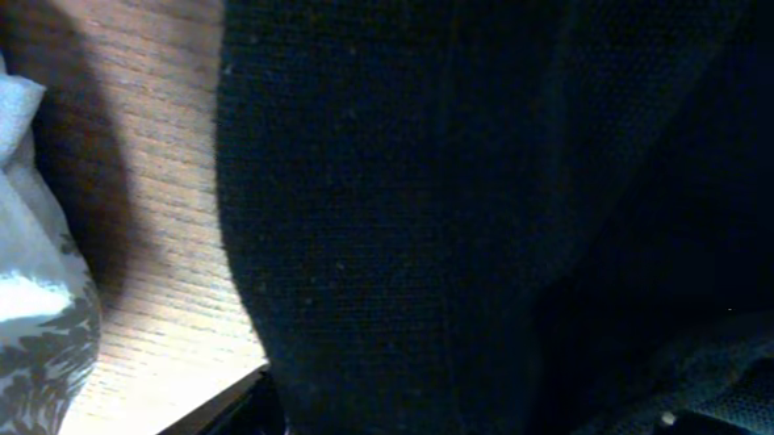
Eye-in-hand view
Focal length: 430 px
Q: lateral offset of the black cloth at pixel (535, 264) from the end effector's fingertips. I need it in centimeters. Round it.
2 centimeters right.

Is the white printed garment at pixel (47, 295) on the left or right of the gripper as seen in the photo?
Left.

